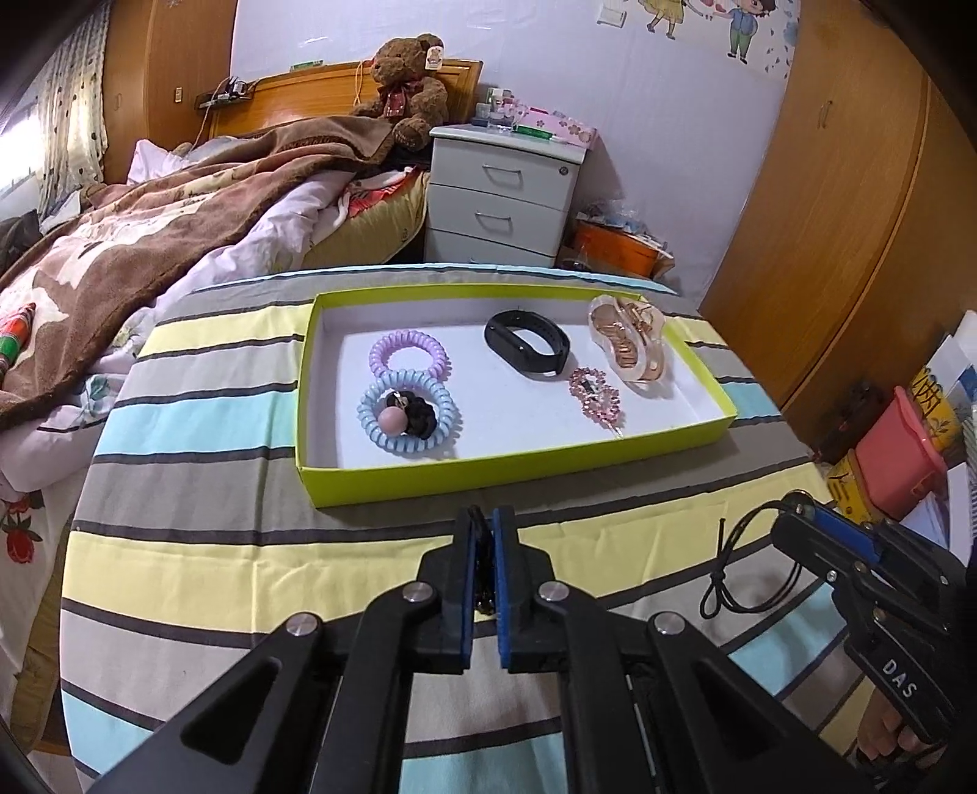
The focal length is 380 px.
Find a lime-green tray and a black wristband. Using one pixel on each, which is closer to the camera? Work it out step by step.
Lime-green tray: at (341, 484), depth: about 15.8 cm
Black wristband: at (517, 351), depth: about 24.8 cm
Comparison: 15.8 < 24.8
Answer: lime-green tray
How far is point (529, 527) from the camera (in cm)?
18.5
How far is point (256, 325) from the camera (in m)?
0.255
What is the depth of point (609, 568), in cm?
17.5
